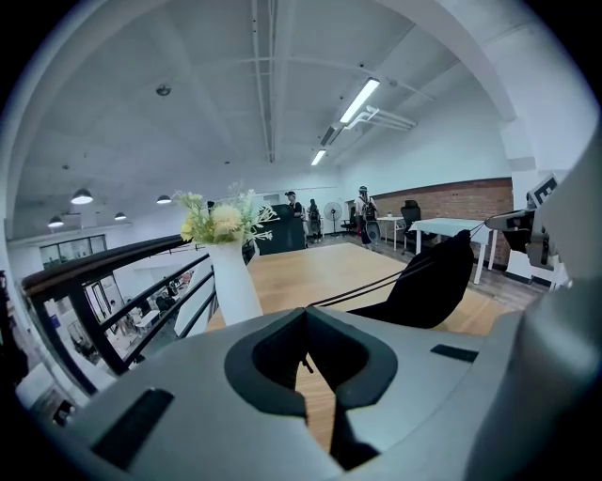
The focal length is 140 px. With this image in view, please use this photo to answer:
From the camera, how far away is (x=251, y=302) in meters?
0.289

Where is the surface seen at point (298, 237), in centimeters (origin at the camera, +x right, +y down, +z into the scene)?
(-2.7, -1.7, 132.7)

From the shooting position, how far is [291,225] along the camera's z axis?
1304 millimetres

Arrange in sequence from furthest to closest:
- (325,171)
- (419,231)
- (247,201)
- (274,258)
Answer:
(325,171)
(419,231)
(274,258)
(247,201)

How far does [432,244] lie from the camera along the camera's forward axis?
237.5 cm

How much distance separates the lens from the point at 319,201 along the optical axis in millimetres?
5586

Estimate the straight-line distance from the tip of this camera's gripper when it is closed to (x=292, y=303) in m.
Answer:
0.346

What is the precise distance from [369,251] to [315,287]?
52.5 cm

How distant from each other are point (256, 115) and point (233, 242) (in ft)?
12.252

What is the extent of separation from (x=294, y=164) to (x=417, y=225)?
474.0cm

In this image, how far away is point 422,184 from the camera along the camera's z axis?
2326 millimetres

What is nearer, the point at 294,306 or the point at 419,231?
the point at 294,306

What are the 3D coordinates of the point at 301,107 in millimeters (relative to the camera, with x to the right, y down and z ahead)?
(-2, -2827, 2393)

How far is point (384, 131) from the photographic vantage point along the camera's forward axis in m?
2.852

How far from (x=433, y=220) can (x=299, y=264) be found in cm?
261.7

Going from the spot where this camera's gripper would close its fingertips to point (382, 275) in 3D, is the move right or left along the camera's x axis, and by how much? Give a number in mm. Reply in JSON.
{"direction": "right", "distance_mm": 312}

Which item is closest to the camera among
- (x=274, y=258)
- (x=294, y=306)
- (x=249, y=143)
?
(x=294, y=306)

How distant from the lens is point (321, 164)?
214.36 inches

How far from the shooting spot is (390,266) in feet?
1.907

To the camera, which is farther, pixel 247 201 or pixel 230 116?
pixel 230 116

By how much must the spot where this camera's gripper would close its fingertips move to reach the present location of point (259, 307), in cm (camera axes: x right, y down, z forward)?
(-10.9, 11.0, 20.1)

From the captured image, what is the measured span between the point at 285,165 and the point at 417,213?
468.0 cm

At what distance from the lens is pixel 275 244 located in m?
1.214

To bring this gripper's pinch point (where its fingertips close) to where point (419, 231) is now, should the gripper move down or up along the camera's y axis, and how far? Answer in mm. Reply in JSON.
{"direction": "up", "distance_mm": 178}

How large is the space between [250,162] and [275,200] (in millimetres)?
1788

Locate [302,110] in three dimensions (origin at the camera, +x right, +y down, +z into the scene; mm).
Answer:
(19, -2841, 2488)

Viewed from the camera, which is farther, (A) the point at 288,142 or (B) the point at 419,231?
(A) the point at 288,142
